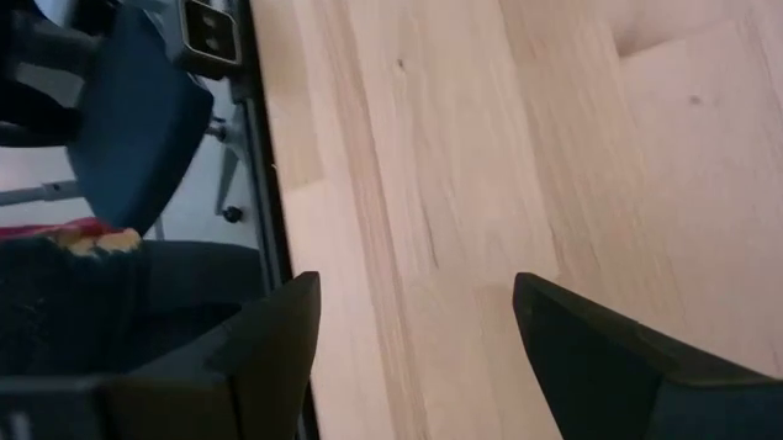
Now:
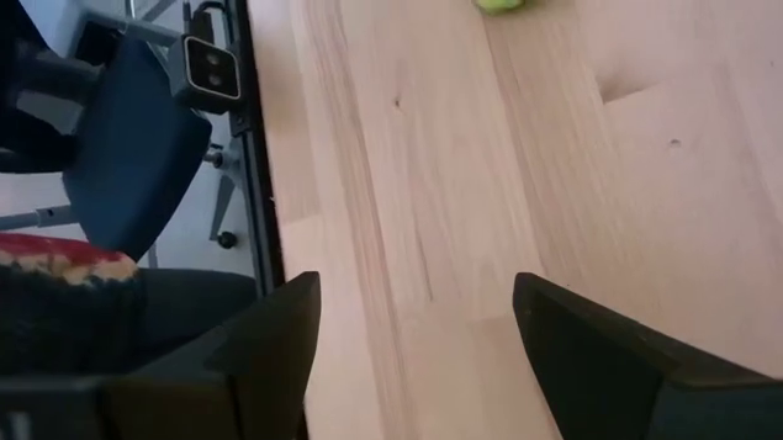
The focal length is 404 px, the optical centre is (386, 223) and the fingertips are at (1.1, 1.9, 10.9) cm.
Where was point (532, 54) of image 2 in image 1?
[545, 9]
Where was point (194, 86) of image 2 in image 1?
[191, 49]
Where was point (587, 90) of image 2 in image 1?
[603, 46]
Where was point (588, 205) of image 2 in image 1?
[601, 170]
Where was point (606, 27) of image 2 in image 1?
out of view
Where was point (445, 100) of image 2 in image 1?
[452, 59]
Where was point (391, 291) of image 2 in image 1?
[395, 257]
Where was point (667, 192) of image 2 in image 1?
[686, 154]
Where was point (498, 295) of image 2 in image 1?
[505, 263]
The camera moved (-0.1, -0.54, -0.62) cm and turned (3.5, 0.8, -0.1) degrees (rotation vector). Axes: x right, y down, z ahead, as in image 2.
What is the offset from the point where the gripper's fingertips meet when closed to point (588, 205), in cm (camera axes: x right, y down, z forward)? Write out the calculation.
Match in image 1: (601, 170)
Lens distortion: small
Without the rotation = (601, 170) rotated by (-3.5, -0.8, 0.1) degrees = (593, 196)
Parallax in y = 196 − 205 = -9 px, too small to triangulate
Depth ≈ 19.6 cm
Right of the camera = (x − centre x) × depth / focal length = (588 − 386) × 19.6 / 404 = 9.8 cm
Down from the camera = (y − centre y) × depth / focal length = (205 − 223) × 19.6 / 404 = -0.9 cm
From the fingertips = (right, down, depth) − fingertips = (9.8, -0.9, 19.6) − (1.1, 1.9, 10.9) = (8.7, -2.8, 8.7) cm
Would the fingertips close on that exact spot? no
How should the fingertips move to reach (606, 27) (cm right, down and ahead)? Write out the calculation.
Match in image 1: out of view, so can't triangulate
Depth ≈ 19.5 cm
Right of the camera ≈ 10.7 cm
Down from the camera ≈ -9.6 cm
From the fingertips = (right, down, depth) − fingertips = (10.7, -9.6, 19.5) − (1.1, 1.9, 10.9) = (9.6, -11.5, 8.6) cm
Would the fingertips close on that exact spot? no
